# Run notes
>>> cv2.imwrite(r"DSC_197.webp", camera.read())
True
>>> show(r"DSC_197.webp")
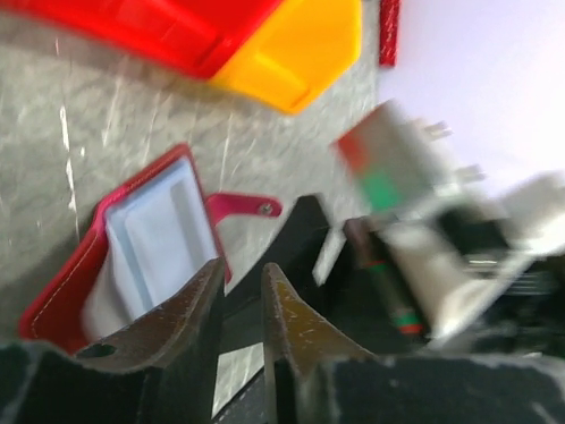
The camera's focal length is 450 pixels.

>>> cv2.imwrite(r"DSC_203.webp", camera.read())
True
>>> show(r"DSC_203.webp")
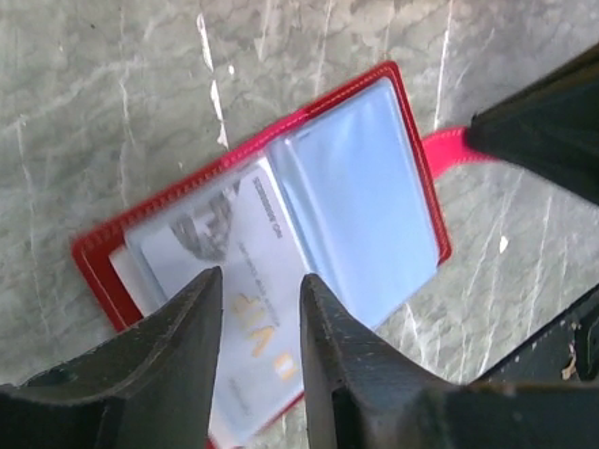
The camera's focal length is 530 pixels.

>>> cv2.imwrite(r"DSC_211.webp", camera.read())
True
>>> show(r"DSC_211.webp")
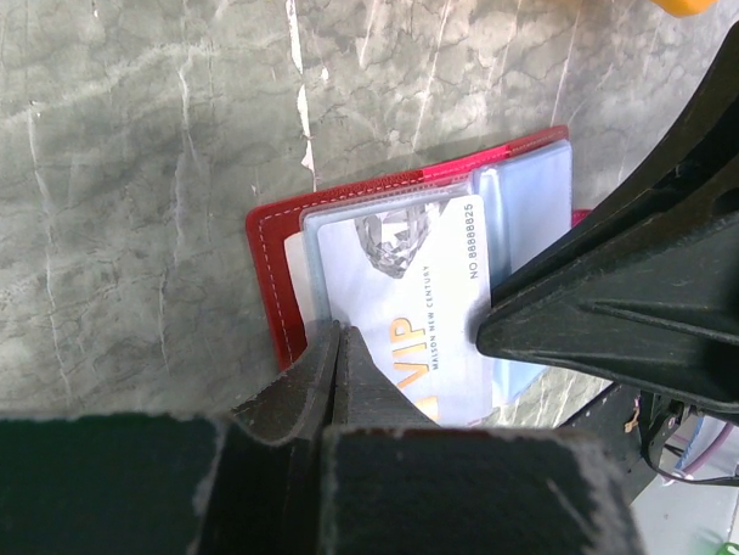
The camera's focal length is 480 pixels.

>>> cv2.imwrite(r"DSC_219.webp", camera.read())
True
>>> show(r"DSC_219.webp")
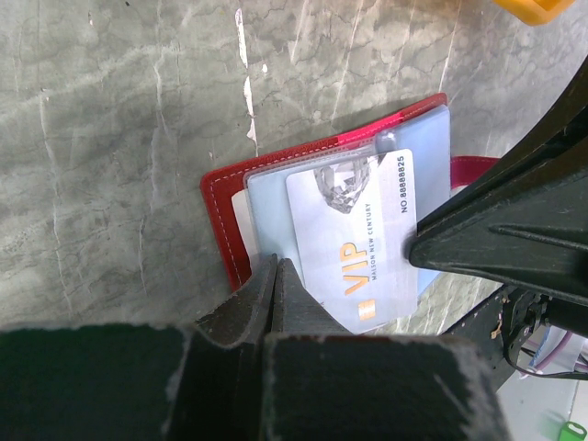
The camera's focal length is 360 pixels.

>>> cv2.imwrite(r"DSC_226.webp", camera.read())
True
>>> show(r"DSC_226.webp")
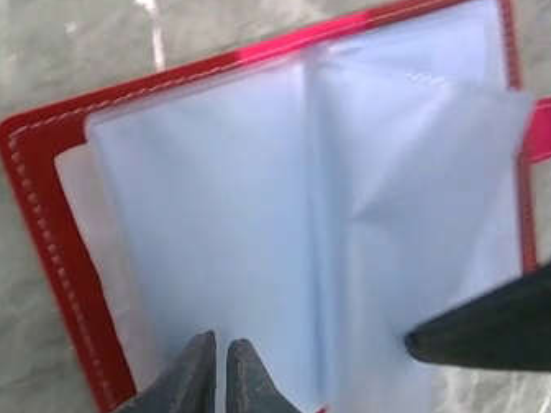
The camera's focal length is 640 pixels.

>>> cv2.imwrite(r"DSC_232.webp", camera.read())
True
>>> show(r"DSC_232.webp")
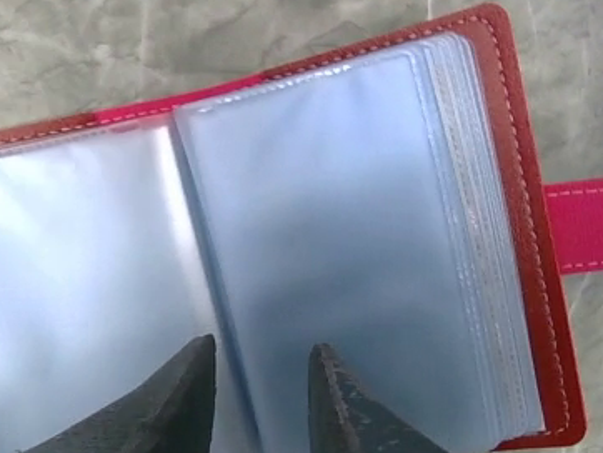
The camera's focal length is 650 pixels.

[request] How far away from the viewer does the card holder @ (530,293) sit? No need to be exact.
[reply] about 0.15m
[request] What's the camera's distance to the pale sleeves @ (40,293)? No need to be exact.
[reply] about 0.14m
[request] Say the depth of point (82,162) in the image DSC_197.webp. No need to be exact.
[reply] about 0.20m
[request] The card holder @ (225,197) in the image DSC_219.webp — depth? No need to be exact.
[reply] about 0.13m
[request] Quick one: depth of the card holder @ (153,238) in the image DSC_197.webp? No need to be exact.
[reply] about 0.23m
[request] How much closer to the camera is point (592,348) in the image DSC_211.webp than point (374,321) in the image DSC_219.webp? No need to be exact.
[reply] 0.03m
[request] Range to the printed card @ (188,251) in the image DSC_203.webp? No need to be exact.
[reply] about 0.18m
